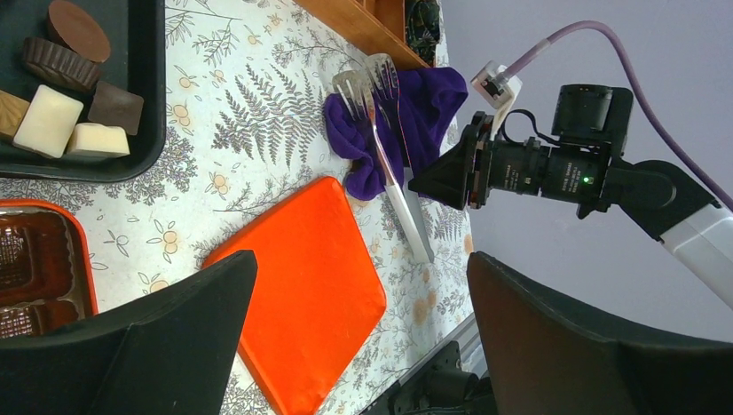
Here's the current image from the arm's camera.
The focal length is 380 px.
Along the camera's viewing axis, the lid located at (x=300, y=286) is 36cm out.
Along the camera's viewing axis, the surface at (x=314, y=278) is 38cm out.
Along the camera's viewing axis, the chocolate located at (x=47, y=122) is 21cm out.
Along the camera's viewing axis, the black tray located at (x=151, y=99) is 25cm out.
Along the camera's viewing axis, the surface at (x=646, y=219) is 35cm out.
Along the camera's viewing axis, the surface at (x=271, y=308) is 33cm out.
